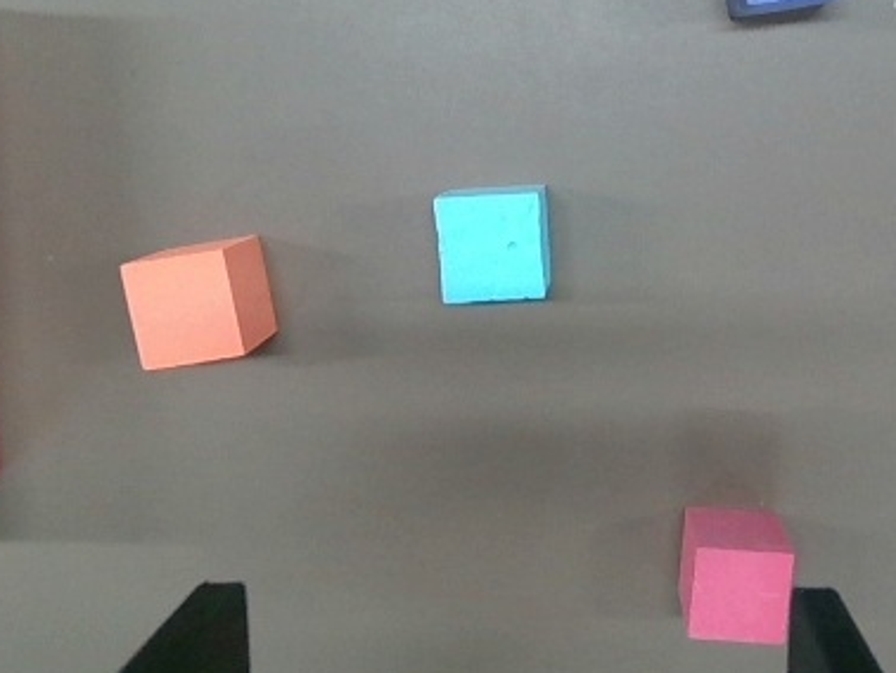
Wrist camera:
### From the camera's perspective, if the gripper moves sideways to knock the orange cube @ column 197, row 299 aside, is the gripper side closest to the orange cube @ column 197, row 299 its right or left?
Left.

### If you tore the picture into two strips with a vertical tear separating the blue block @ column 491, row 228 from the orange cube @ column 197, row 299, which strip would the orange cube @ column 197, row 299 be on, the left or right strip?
Left.

